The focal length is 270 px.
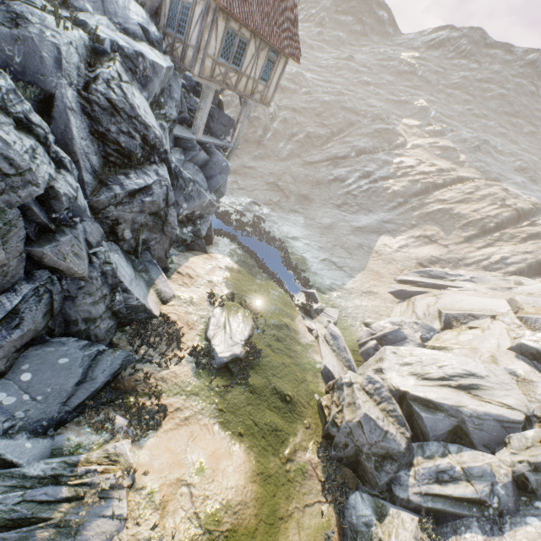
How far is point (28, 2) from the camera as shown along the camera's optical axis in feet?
23.8

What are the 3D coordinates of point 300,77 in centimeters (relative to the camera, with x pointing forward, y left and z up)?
(5175, -574, 3695)

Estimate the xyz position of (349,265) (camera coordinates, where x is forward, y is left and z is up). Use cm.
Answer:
(2588, -756, 44)

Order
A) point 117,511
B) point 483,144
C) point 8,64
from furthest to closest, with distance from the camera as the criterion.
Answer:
point 483,144, point 8,64, point 117,511

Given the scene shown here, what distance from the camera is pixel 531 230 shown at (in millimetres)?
31359

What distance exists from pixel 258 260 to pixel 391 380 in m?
12.6

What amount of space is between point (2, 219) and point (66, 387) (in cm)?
444

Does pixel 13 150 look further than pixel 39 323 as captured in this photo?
No

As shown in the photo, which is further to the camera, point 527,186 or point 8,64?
point 527,186

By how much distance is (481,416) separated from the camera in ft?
35.2

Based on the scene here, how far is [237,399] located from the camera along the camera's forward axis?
10.2 m

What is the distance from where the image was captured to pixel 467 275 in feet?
85.6

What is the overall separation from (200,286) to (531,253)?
1359 inches

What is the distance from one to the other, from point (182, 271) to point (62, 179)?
775cm

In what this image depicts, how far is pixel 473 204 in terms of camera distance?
35.1 metres

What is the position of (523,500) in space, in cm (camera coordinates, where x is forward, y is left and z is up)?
(877, -821, -747)

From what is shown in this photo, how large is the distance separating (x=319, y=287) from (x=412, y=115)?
55.5 m

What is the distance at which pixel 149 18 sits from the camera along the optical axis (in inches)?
526

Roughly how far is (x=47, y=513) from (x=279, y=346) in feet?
31.6

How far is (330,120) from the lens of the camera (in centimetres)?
4531

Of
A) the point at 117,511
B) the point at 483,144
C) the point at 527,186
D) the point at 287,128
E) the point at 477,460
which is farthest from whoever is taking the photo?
the point at 483,144

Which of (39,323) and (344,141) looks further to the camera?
(344,141)

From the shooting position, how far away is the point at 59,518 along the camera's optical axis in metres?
5.39
